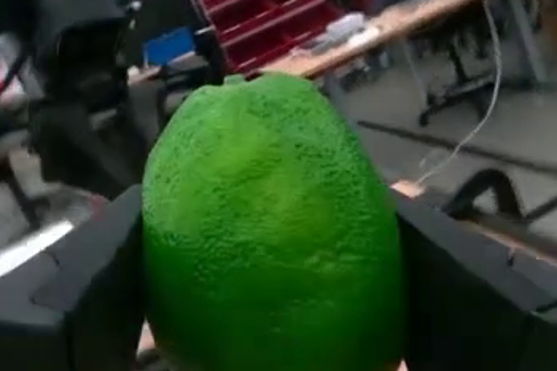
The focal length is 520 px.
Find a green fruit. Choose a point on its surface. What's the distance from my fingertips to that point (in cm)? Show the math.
Where the fingertips would meet: at (257, 203), depth ≈ 10.9 cm
Green fruit: at (274, 266), depth ≈ 7.8 cm
Forward = object depth - fingertip depth = 7.8 - 10.9 = -3.1 cm
Right of the fingertips ≈ 0.0 cm
Down from the fingertips ≈ 0.4 cm
Total distance = √(forward² + right² + down²) = √((-3.1)² + 0.0² + 0.4²) = 3.1 cm
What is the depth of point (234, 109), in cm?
8.9
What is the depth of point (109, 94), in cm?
34.7
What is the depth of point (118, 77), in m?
0.36
